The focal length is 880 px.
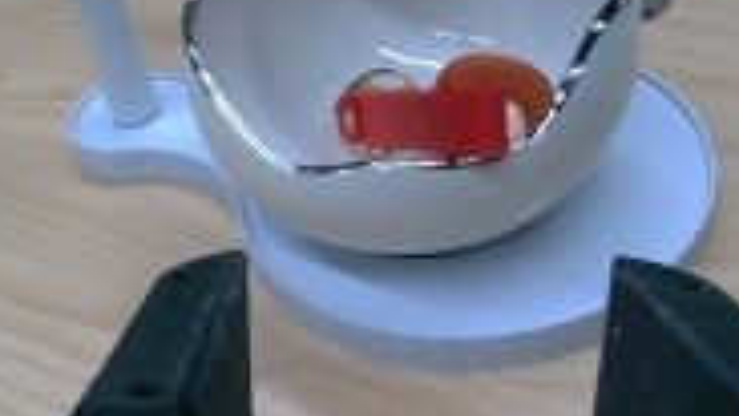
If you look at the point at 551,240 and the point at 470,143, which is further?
the point at 551,240

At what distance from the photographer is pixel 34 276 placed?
322 millimetres

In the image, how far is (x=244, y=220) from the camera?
12.18 inches

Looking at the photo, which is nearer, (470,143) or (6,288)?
(470,143)

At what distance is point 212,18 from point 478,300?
0.394 feet

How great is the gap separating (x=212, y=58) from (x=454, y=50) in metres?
0.09

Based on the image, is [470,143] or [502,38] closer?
[470,143]

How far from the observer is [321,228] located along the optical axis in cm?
25.4

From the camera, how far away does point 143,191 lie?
35.2 cm

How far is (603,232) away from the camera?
0.934 ft

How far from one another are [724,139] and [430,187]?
0.509 feet

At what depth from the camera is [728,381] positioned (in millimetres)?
76

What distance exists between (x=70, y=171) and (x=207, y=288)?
29.5cm

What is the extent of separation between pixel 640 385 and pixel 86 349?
0.24 m

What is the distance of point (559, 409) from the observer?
0.25 m

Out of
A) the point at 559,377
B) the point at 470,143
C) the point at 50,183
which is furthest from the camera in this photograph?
the point at 50,183

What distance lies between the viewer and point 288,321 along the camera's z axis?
0.951 feet

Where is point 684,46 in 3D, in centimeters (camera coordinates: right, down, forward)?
(13.3, -6.7, 38.1)

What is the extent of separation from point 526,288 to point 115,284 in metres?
0.15

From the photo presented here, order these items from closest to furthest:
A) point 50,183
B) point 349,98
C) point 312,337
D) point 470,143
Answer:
point 470,143, point 312,337, point 349,98, point 50,183

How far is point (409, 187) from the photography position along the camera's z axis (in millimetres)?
231

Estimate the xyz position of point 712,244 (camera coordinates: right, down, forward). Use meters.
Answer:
(0.114, 0.012, 0.293)

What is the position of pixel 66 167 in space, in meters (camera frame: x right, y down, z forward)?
(-0.128, -0.017, 0.372)
